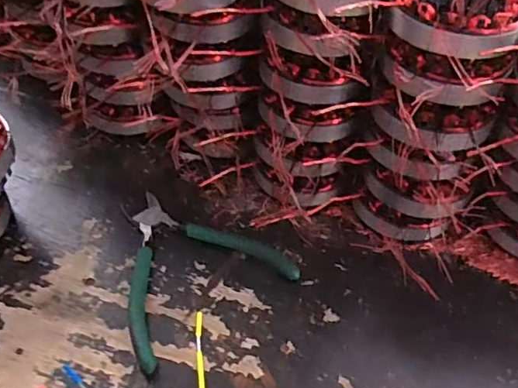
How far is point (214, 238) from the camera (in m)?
0.41
